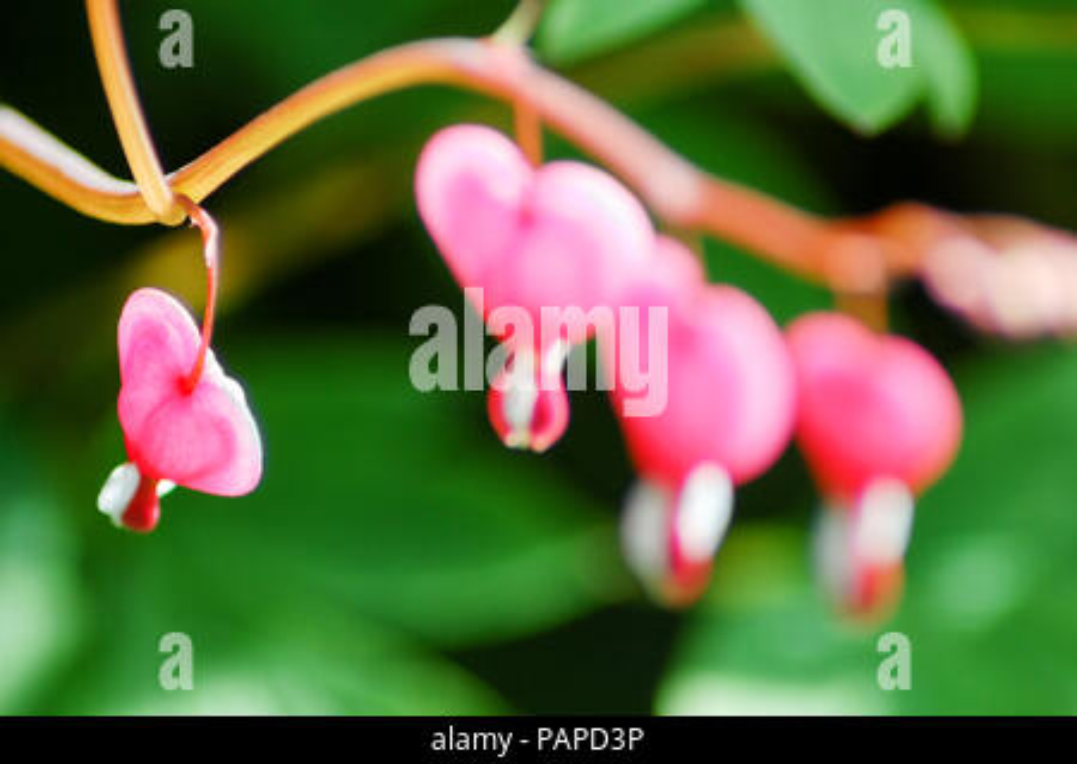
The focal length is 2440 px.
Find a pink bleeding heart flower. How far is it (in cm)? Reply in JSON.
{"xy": [695, 420], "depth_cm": 18.8}
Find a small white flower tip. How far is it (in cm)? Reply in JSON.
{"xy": [647, 532], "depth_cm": 19.2}
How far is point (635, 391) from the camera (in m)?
0.195
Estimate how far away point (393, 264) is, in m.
0.242
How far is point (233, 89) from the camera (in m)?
0.239
